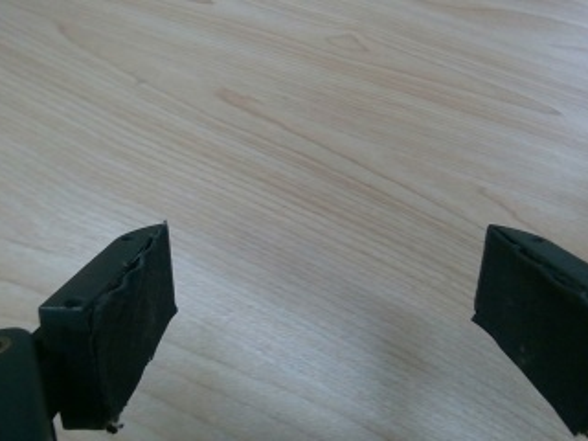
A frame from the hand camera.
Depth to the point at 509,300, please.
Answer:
The range from the camera to the point at 509,300 is 0.083m.
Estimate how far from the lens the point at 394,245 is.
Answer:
From where the picture was taken, the point at 394,245 is about 0.145m away.
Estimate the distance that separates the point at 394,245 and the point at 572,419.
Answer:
From the point at 394,245 to the point at 572,419 it is 0.081m.
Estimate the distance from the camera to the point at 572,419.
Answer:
Relative to the camera, the point at 572,419 sits at a depth of 0.068m.
